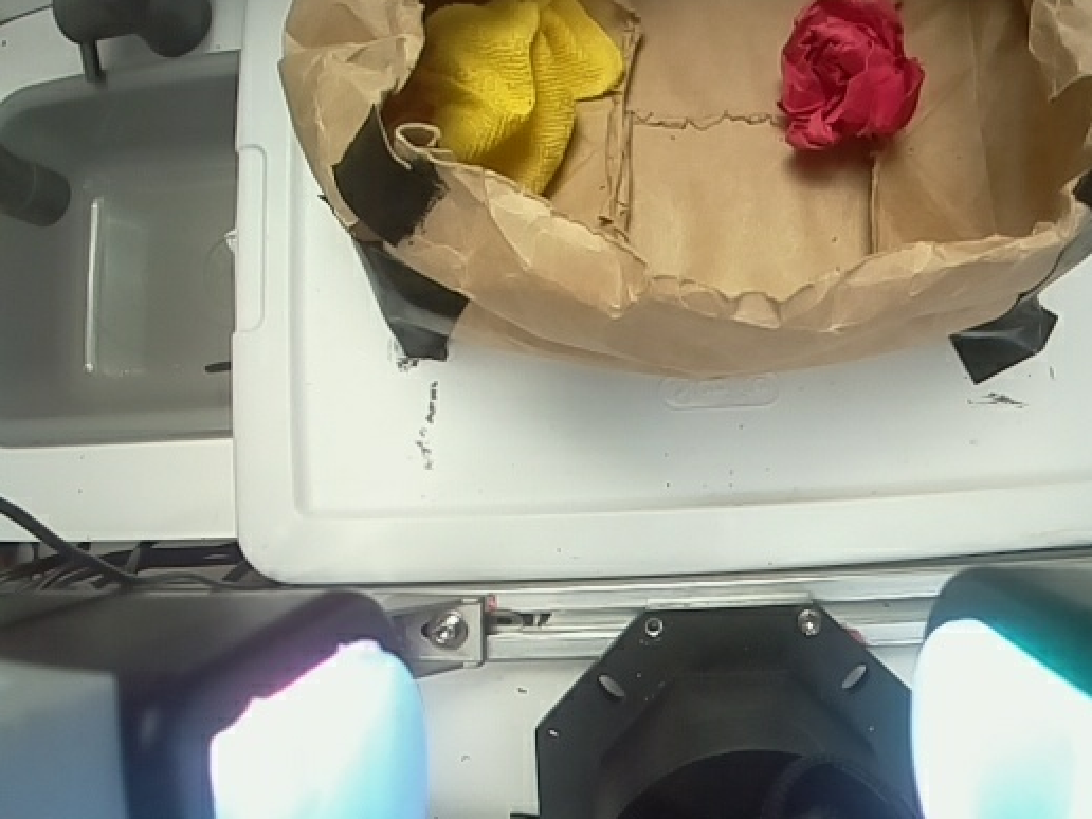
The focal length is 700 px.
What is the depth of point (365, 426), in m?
0.292
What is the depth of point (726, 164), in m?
0.298
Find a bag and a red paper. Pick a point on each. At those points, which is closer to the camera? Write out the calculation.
Bag: at (697, 293), depth ~ 16.4 cm
Red paper: at (849, 75), depth ~ 25.7 cm
Depths: 16.4 < 25.7
Answer: bag
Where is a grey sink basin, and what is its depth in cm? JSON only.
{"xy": [104, 276], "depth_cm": 32.5}
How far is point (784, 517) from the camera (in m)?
0.285
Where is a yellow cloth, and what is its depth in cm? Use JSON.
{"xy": [513, 79], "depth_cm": 25.5}
